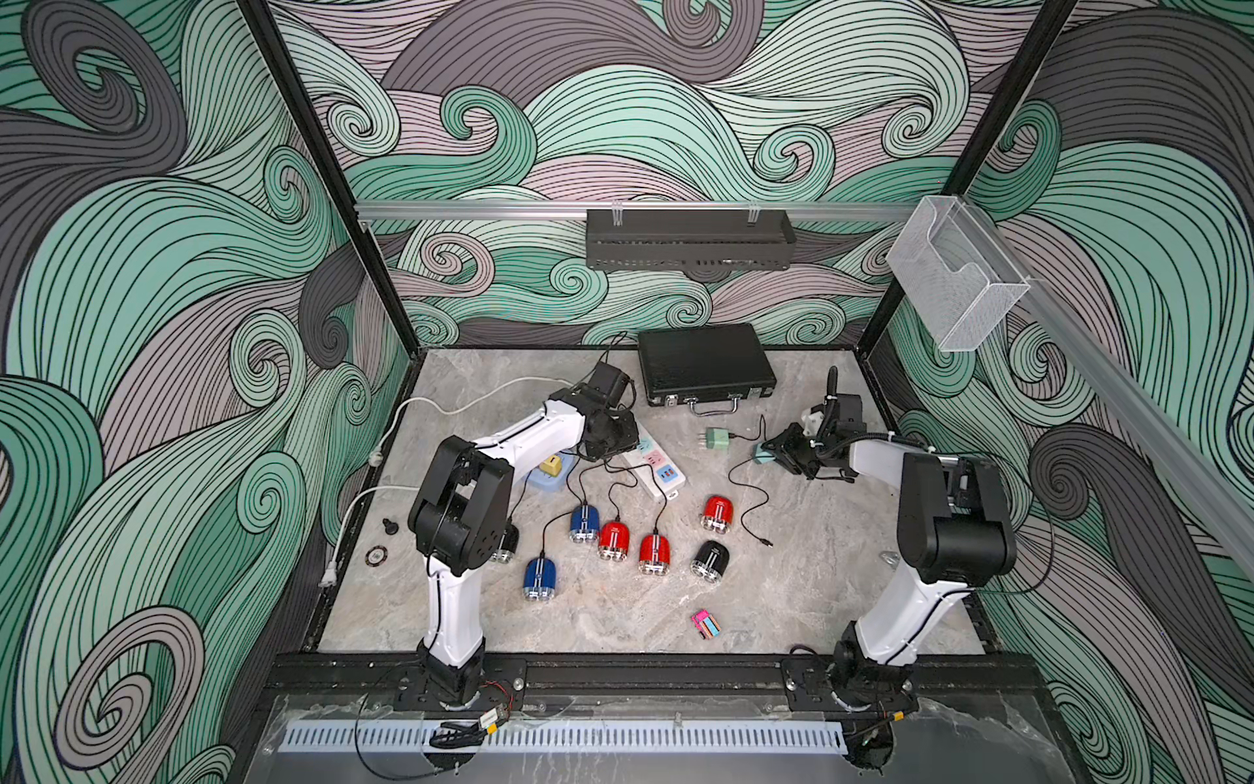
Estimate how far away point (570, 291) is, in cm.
115.6
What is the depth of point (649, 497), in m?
0.95
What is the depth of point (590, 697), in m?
0.74
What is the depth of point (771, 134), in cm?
87.7
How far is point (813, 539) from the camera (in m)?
0.91
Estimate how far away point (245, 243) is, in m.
0.72
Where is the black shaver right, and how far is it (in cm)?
(712, 559), 85.3 cm
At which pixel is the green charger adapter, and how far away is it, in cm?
(713, 438), 103.1 cm
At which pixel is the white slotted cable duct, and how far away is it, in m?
(295, 737), 0.708 m
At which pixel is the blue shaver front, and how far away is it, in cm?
(539, 575), 83.3 cm
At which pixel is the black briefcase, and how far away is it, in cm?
(707, 381), 107.1 cm
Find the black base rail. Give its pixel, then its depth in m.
(682, 684), 0.763 m
